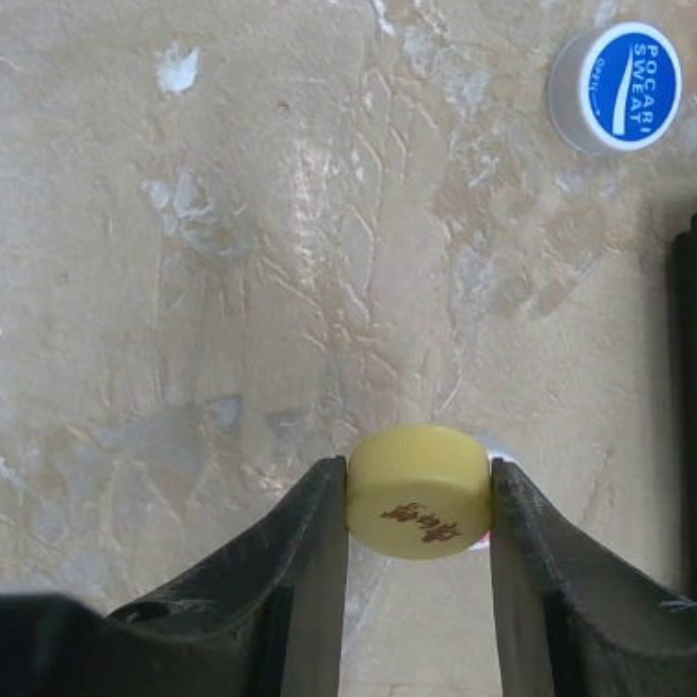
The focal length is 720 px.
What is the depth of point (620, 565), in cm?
9.0
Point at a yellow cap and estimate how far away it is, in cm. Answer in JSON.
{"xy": [419, 479], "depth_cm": 12.7}
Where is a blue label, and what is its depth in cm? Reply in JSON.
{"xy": [635, 76], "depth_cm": 17.1}
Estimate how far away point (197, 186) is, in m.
0.16
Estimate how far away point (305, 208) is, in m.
0.17
